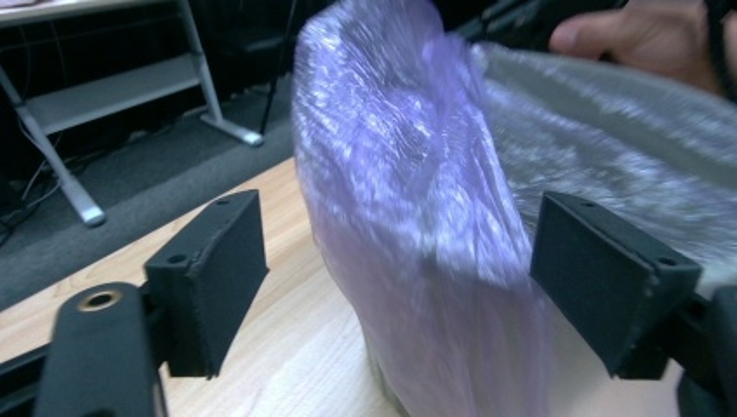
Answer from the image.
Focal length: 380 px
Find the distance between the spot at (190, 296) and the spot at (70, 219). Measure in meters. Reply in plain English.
The straight-line distance between the spot at (190, 296) and the spot at (70, 219) is 1.79 m.
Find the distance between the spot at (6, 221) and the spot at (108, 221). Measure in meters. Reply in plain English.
The straight-line distance between the spot at (6, 221) and the spot at (108, 221) is 0.40 m.
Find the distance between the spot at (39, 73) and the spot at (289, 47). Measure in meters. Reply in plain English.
The straight-line distance between the spot at (39, 73) and the spot at (289, 47) is 1.07 m.
